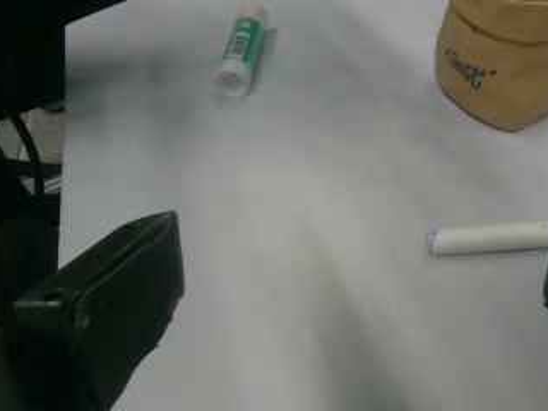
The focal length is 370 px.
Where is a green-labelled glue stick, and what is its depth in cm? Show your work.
Pixel: (242, 47)
Edges: (227, 45), (261, 56)
Apparent size = √((261 − 227)² + (56 − 45)²) = 36 px
True size ≈ 2.7 cm
Distance from the camera = focal length × true size ÷ apparent size = 370 × 2.7 ÷ 36 = 27.8 cm
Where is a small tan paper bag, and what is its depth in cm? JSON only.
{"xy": [524, 59], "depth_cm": 18.0}
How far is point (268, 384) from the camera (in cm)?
16.0
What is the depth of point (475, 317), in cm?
16.2
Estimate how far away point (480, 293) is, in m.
0.167
